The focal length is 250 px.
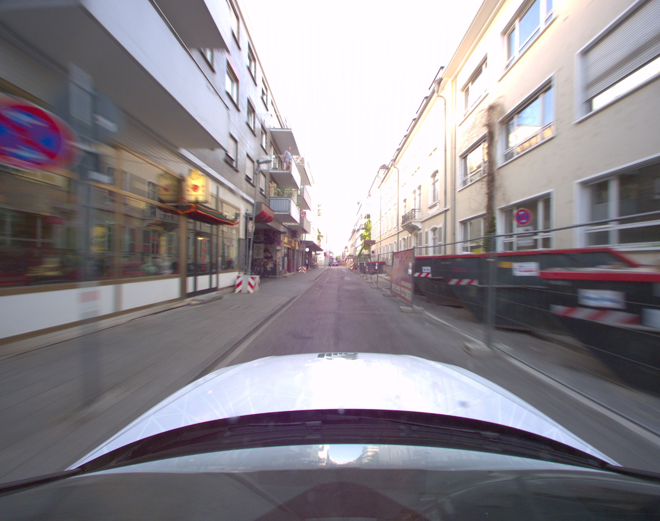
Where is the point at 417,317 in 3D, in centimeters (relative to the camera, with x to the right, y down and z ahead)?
(225, 156, 666)

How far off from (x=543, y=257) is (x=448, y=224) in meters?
11.0

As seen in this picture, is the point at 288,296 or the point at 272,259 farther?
the point at 272,259

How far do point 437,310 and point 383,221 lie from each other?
31.4m

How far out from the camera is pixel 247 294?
33.1 ft

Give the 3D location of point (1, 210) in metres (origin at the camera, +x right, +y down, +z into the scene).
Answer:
(-4.63, -0.67, 3.43)

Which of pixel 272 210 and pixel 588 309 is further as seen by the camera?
pixel 272 210

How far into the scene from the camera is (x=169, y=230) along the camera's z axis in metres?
7.23

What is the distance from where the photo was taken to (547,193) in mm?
8718

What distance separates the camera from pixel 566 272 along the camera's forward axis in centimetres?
471

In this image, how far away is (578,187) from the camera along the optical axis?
24.6ft

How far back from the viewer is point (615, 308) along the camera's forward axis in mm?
3138

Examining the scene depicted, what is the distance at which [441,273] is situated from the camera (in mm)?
6851

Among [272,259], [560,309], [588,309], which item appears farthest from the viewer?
[272,259]

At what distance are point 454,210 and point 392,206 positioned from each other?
57.8ft

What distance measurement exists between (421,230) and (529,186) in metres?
11.4

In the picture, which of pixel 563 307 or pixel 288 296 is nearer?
pixel 563 307

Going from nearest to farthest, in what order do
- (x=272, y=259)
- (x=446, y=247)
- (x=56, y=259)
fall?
1. (x=56, y=259)
2. (x=446, y=247)
3. (x=272, y=259)

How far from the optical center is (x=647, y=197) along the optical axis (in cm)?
785

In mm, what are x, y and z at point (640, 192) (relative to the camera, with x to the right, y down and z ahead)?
(9784, -2095, 7906)

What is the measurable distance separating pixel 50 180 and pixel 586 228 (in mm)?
12773

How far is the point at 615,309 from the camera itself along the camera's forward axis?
314 centimetres

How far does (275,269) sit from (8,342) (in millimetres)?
17175
